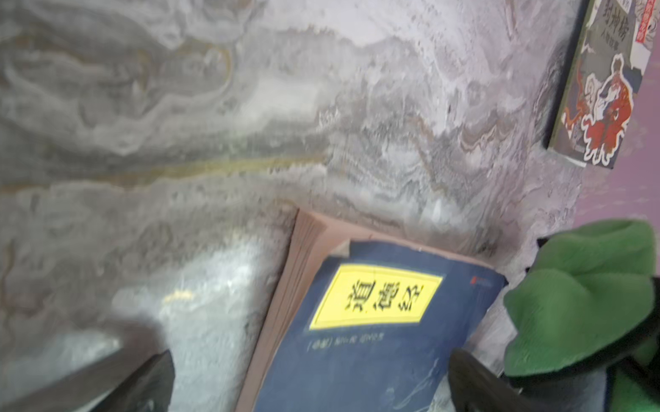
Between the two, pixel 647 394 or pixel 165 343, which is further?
pixel 647 394

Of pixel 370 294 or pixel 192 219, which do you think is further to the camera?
pixel 370 294

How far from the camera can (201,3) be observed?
8.2 centimetres

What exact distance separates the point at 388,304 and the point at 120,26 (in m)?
0.15

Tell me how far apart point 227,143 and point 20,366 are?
0.08m

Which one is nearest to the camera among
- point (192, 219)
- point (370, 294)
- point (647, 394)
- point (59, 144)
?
point (59, 144)

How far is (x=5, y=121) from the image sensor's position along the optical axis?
6.1 cm

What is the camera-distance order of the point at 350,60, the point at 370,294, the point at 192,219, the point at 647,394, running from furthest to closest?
the point at 647,394, the point at 370,294, the point at 350,60, the point at 192,219

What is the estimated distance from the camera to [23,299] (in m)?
0.07

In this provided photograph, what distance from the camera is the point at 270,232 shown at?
0.380ft

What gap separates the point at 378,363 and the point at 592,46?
1.193 ft

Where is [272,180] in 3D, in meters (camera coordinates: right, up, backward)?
(-0.023, 0.010, -0.111)

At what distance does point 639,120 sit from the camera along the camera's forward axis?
445 mm

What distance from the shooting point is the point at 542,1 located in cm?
22.7

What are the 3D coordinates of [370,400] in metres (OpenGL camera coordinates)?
(0.024, -0.112, -0.179)

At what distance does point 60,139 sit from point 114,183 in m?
0.02

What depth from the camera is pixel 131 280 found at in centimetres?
8.6

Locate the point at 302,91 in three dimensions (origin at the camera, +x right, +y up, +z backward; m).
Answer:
(-0.011, 0.042, -0.110)

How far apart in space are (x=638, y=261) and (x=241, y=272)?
0.899 feet

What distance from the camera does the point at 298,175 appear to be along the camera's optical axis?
0.12m

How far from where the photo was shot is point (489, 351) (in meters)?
0.35

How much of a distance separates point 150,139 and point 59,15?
32 mm

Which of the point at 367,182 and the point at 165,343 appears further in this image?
the point at 367,182
